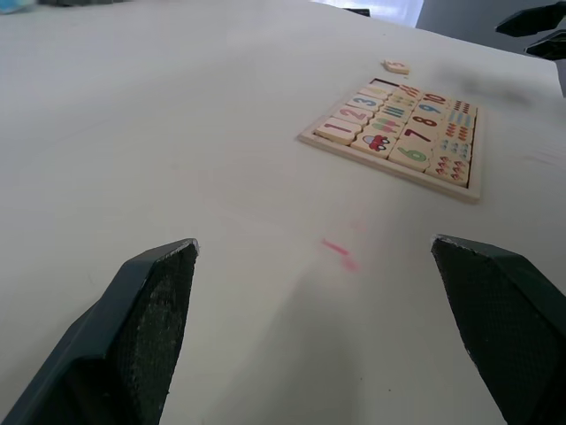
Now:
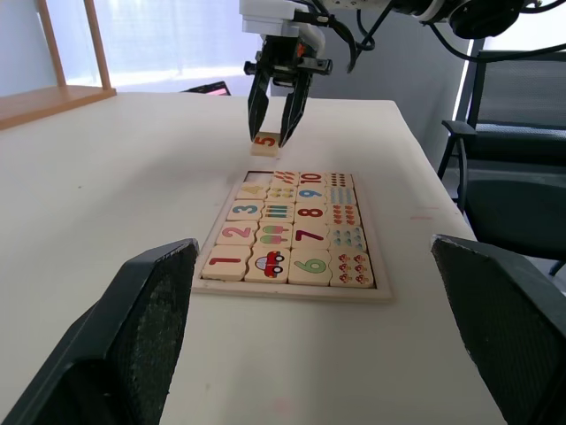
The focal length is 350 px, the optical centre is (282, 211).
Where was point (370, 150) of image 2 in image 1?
[506, 95]
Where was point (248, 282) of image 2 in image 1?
[353, 148]
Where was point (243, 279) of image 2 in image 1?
[349, 144]
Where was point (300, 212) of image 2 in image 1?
[415, 118]
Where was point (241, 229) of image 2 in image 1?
[357, 113]
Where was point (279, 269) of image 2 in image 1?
[383, 148]
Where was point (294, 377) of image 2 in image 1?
[372, 214]
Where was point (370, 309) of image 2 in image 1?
[456, 199]
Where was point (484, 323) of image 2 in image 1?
on the gripper
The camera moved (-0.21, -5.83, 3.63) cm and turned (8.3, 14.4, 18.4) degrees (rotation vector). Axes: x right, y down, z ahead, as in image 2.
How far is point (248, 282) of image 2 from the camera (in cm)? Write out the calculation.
Same point in image 1: (353, 148)
Lens distortion: small
With the camera's turn undone = (353, 148) rotated by (-8.3, -14.4, -18.4) degrees = (250, 195)
Shift in y = 195 - 282 = -87 px
Pixels from centre = 195 - 211 = -16 px
Depth = (focal length · move down - pixels from centre · move ahead) / shift = (350 · (-5.83) - (-16) · 3.63) / (-87) = (-2040.5 - (-58.08)) / (-87) = -1982.42 / (-87) = 22.8 cm
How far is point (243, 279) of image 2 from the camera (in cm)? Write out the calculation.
Same point in image 1: (349, 144)
Lens distortion: small
With the camera's turn undone = (349, 144) rotated by (-8.3, -14.4, -18.4) degrees = (245, 192)
Shift in y = 192 - 279 = -87 px
Pixels from centre = 192 - 211 = -19 px
Depth = (focal length · move down - pixels from centre · move ahead) / shift = (350 · (-5.83) - (-19) · 3.63) / (-87) = (-2040.5 - (-68.97)) / (-87) = -1971.53 / (-87) = 22.7 cm
